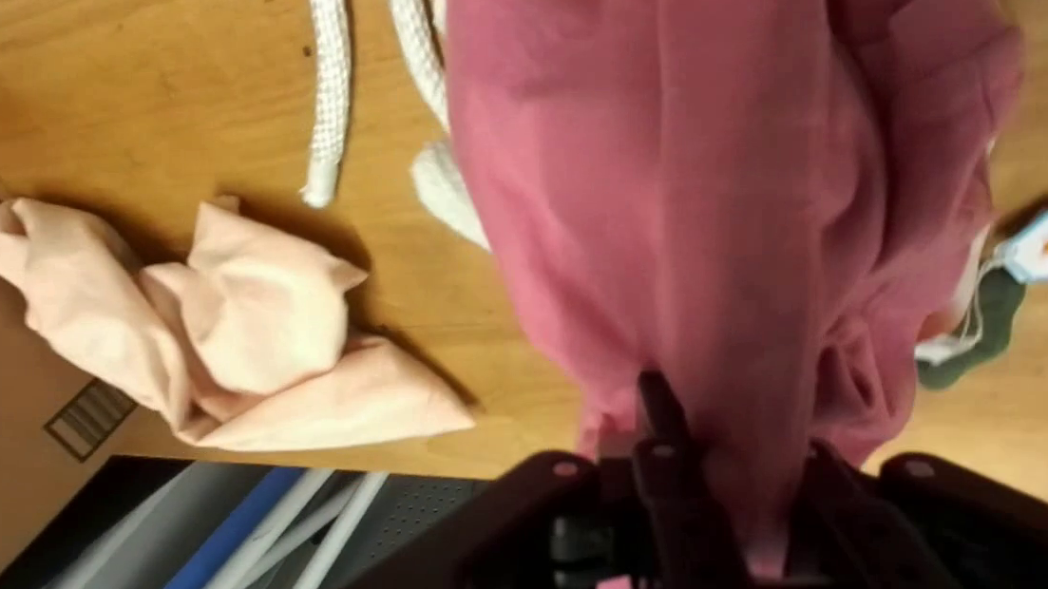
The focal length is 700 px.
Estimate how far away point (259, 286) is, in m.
0.376
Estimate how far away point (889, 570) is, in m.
0.089
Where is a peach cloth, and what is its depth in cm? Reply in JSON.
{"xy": [260, 333], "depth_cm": 39.1}
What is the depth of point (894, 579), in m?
0.087
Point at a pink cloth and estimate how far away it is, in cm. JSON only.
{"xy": [717, 218], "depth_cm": 12.7}
